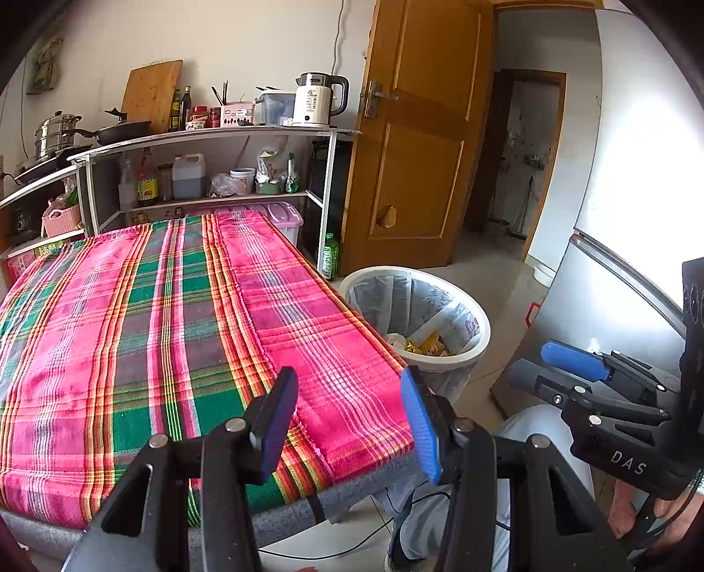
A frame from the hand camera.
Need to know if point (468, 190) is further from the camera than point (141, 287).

yes

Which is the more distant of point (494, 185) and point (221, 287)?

point (494, 185)

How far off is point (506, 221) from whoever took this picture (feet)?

9.5 feet

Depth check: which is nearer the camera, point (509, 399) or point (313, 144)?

point (509, 399)

